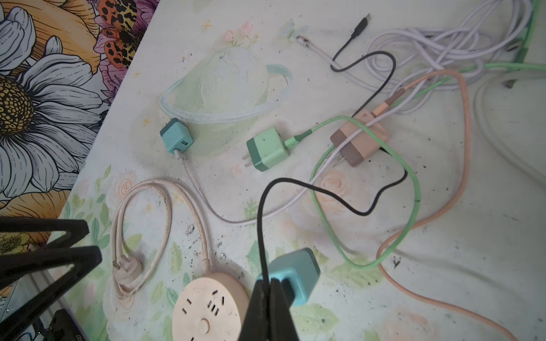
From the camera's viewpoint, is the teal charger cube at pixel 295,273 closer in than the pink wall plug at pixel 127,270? yes
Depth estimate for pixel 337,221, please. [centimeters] Approximately 22.1 centimeters.
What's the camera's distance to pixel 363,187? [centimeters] Maybe 21.8 centimeters.
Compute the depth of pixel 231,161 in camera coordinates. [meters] I'd say 0.293 meters.
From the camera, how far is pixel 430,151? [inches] Its depth is about 7.9 inches.
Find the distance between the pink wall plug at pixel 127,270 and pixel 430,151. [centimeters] I get 43.1 centimeters.
